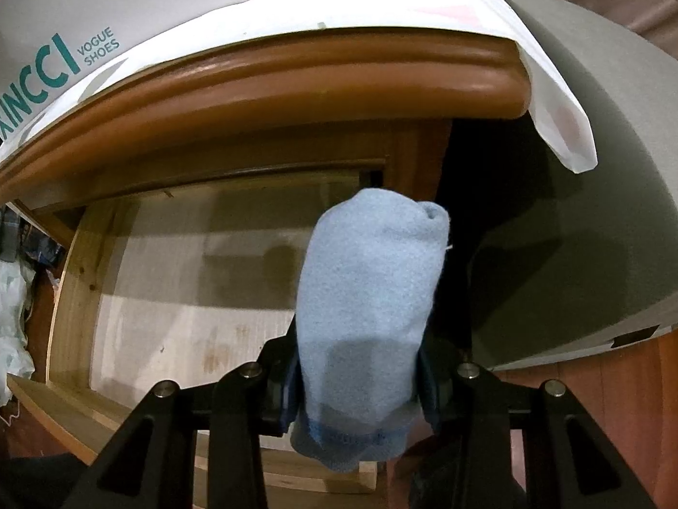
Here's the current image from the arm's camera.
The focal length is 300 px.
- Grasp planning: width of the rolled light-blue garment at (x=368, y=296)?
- 1.6 inches
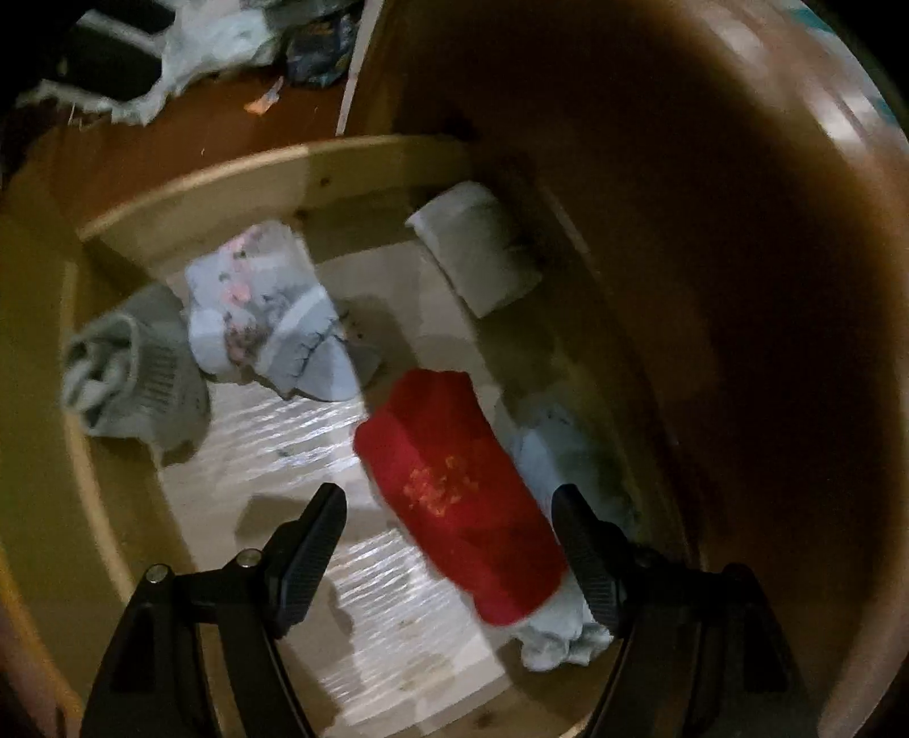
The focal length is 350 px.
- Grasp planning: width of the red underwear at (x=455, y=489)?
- 2.6 inches
